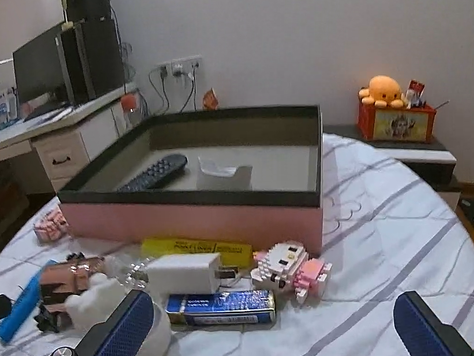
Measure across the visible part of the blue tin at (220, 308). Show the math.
Physical size ≈ 2.3 cm
Endpoints: (220, 291), (221, 325)
Apparent size = √((221 - 220)² + (325 - 291)²) = 34 px
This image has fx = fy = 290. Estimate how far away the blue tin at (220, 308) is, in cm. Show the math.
Depth = focal length · physical size / apparent size = 290 · 2.3 / 34 = 19.6 cm
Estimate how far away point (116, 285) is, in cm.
16.8
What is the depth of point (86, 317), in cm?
14.2
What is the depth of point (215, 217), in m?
0.225
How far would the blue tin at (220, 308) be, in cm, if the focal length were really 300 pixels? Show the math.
Depth = focal length · physical size / apparent size = 300 · 2.3 / 34 = 20.3 cm
